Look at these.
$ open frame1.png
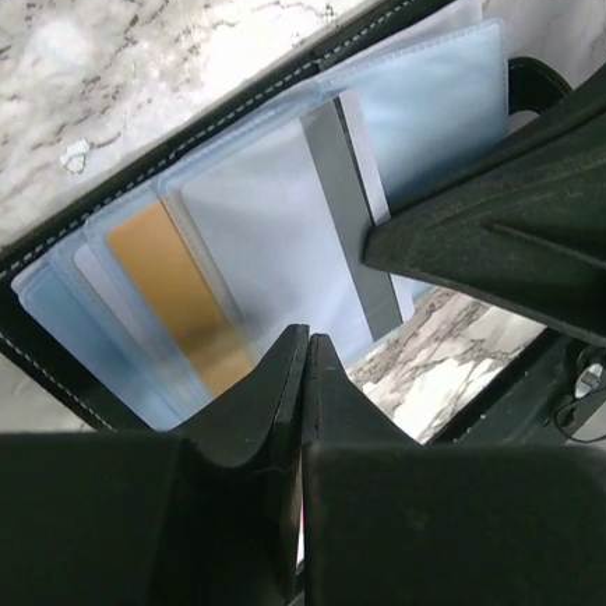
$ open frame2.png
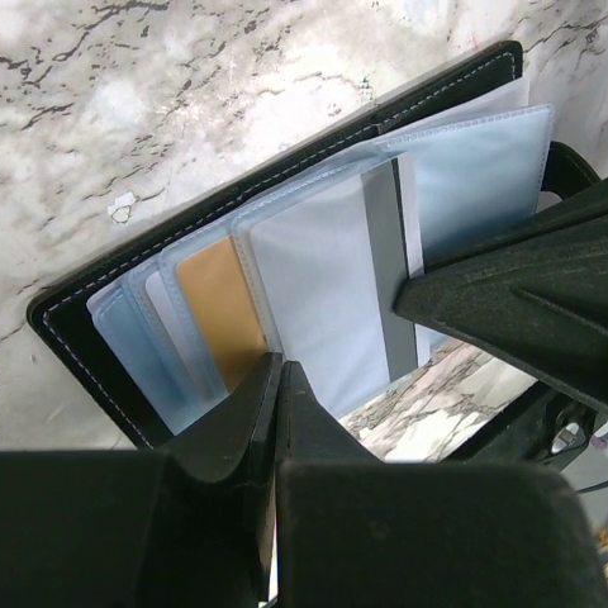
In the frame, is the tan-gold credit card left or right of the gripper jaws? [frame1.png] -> left
